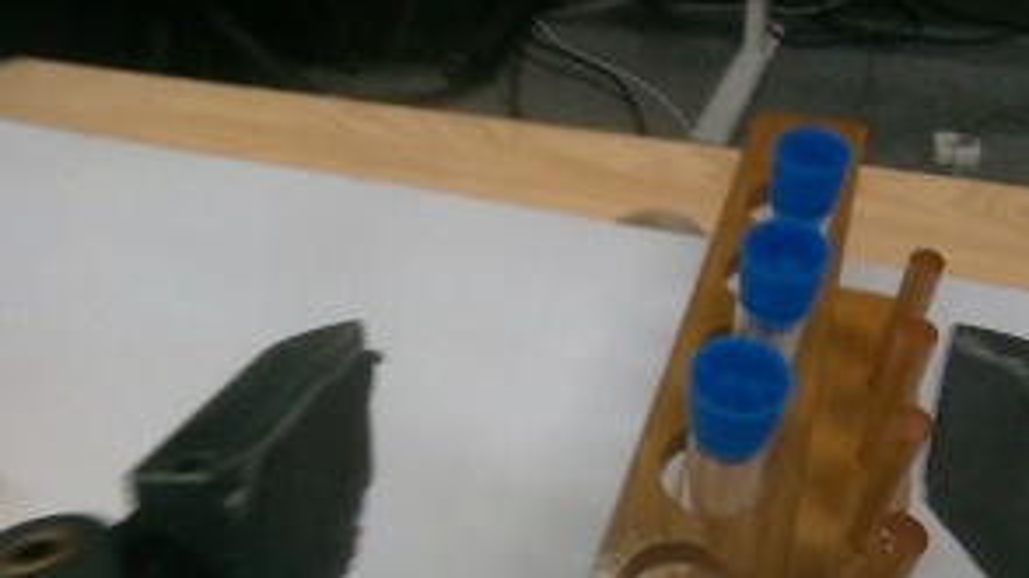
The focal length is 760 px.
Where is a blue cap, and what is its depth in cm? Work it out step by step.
Location: (740, 373)
Edge pixels: (740, 338), (740, 460)
Apparent span = 460 − 338 = 122 px
Physical span ≈ 2.1 cm
Distance from the camera = focal length × physical span ÷ apparent span = 760 × 2.1 ÷ 122 = 13.1 cm
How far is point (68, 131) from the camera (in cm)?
50.0
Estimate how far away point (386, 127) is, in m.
0.466
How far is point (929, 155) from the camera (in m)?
1.378
